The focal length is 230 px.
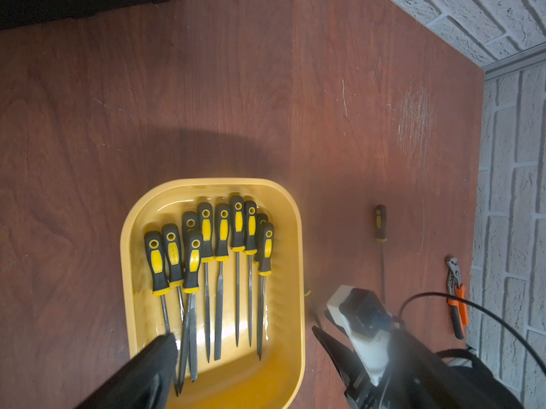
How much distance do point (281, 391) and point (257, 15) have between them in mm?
429

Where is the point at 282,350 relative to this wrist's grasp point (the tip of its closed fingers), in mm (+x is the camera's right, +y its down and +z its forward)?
(8, 122, 194)

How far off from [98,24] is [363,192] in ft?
1.257

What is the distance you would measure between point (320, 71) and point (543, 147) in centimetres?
61.0

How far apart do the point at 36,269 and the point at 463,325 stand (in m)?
0.817

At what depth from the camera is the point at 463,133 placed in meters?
0.547

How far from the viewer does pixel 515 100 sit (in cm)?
56.5

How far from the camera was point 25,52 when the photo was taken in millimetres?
205

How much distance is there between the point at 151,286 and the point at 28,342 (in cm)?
10.2

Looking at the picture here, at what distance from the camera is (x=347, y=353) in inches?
5.58

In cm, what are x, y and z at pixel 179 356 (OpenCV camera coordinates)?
(-10.4, 16.0, 26.0)

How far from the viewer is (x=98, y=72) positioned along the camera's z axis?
0.227 m

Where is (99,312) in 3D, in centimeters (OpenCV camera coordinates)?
(-16.9, 9.9, 23.2)

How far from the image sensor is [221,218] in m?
0.263

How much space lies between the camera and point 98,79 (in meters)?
0.227

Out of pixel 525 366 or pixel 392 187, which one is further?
pixel 525 366

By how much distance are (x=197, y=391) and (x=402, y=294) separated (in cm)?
39.9

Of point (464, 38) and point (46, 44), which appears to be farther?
point (464, 38)

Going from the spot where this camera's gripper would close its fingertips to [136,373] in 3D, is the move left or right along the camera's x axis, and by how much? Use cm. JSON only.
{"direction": "left", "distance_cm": 4.8}

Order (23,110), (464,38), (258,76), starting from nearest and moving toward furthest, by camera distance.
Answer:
(23,110), (258,76), (464,38)

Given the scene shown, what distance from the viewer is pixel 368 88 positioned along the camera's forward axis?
387 millimetres

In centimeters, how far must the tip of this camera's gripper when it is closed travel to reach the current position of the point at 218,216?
18.7

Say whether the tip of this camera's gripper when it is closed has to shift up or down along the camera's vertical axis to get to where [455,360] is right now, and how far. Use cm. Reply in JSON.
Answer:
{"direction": "down", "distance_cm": 6.3}

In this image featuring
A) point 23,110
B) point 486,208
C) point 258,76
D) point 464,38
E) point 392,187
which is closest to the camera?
point 23,110

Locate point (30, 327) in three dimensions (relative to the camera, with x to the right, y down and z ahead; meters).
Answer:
(-0.213, 0.102, 0.212)

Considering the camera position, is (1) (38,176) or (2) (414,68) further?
(2) (414,68)

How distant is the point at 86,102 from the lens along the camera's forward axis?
0.733ft
